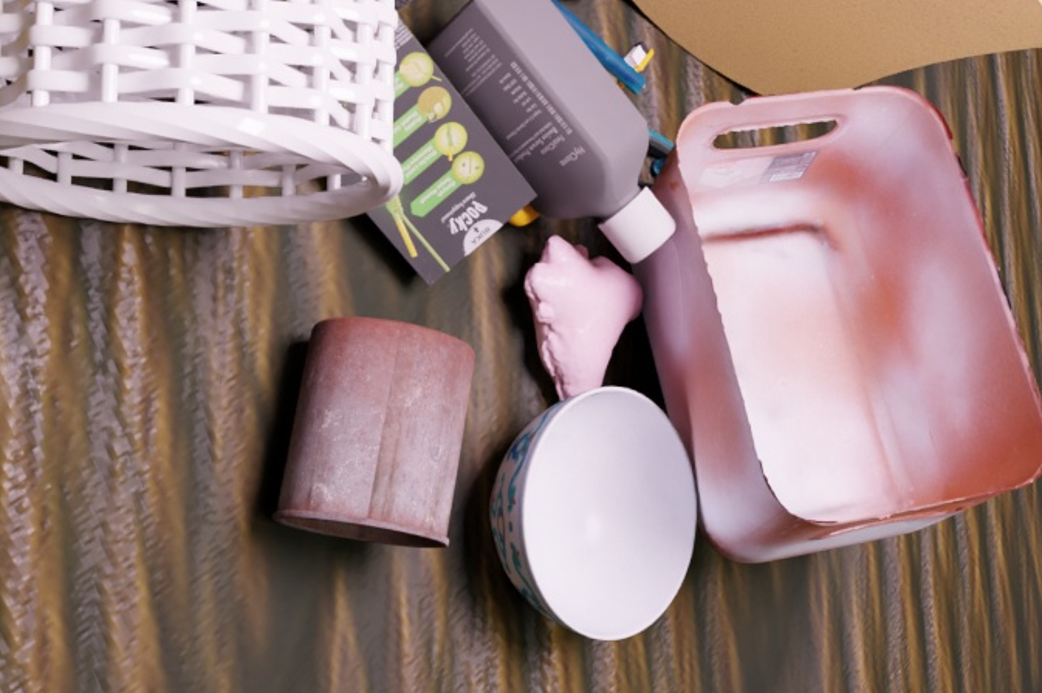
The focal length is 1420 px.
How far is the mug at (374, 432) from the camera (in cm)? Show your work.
Edges: (393, 321), (361, 541)
Physical size ≈ 11.8 cm
Size in pixels = √((393 − 361)² + (541 − 321)²) = 222 px
Depth = focal length × physical size ÷ size in pixels = 1420 × 11.8 ÷ 222 = 75.5 cm
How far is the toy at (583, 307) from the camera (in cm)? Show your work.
Edges: (626, 271), (559, 398)
Physical size ≈ 8.8 cm
Size in pixels = √((626 − 559)² + (398 − 271)²) = 144 px
Depth = focal length × physical size ÷ size in pixels = 1420 × 8.8 ÷ 144 = 86.8 cm
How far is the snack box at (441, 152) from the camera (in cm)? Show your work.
Edges: (397, 27), (533, 199)
Physical size ≈ 12.0 cm
Size in pixels = √((533 − 397)² + (199 − 27)²) = 219 px
Depth = focal length × physical size ÷ size in pixels = 1420 × 12.0 ÷ 219 = 77.8 cm
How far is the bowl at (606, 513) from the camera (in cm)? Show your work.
Edges: (604, 386), (604, 641)
Physical size ≈ 15.1 cm
Size in pixels = 641 − 386 = 255 px
Depth = focal length × physical size ÷ size in pixels = 1420 × 15.1 ÷ 255 = 84.1 cm
